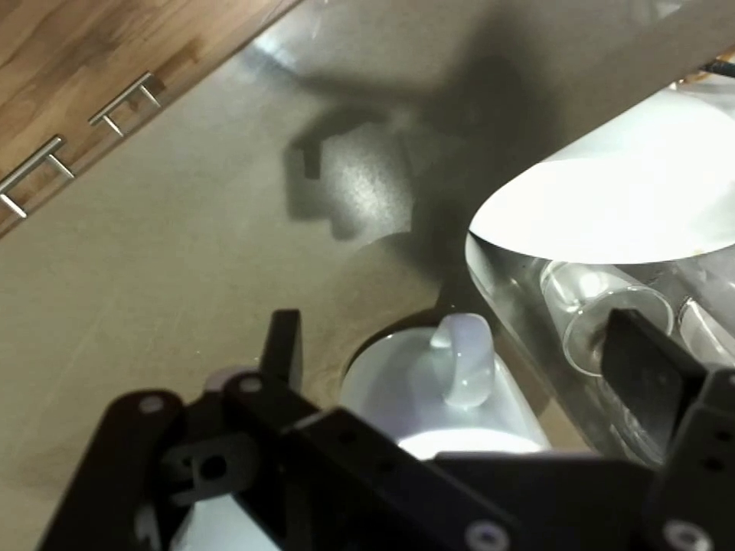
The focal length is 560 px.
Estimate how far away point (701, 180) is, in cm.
27.7
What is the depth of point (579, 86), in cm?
19.5
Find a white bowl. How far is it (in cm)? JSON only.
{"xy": [648, 193], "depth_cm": 30.6}
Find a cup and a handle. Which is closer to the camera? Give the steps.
Cup: at (583, 289), depth ~ 40.9 cm
Handle: at (461, 335), depth ~ 18.0 cm
Compare the depths: 18.0 < 40.9
Closer to the camera: handle
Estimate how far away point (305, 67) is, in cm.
19.2
